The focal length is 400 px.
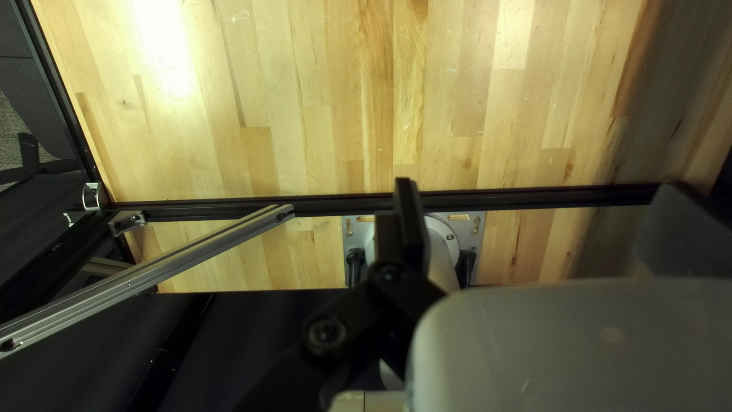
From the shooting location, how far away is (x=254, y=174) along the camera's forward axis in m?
0.50

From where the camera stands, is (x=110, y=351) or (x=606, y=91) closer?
(x=606, y=91)

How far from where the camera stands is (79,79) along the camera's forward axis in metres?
0.44

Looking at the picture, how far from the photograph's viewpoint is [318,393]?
0.272 feet

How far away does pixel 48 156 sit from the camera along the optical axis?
1490mm

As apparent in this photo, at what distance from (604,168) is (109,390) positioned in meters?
0.82

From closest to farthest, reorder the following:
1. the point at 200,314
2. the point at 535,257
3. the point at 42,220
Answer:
the point at 535,257, the point at 200,314, the point at 42,220

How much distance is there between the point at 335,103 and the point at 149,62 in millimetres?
202

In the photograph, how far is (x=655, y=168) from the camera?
0.49 meters

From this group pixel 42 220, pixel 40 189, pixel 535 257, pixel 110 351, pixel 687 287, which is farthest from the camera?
pixel 40 189

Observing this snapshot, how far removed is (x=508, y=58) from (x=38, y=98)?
0.75m

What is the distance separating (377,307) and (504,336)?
0.04 metres

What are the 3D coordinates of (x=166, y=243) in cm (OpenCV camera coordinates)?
(-26.7, 5.3, 55.0)

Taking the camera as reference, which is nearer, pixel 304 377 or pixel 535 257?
pixel 304 377

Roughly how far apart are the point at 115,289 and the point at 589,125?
1.719 feet

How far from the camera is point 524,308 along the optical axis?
0.07 meters

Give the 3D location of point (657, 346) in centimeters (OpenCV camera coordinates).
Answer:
(4.8, 2.3, 6.5)

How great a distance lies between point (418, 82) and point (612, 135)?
0.781 ft

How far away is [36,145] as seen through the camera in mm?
1452

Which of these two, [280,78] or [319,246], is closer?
[280,78]

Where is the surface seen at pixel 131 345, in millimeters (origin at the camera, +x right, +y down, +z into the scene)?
(-428, 262, 749)

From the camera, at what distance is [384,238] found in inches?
4.82

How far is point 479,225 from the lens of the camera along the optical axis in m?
0.54
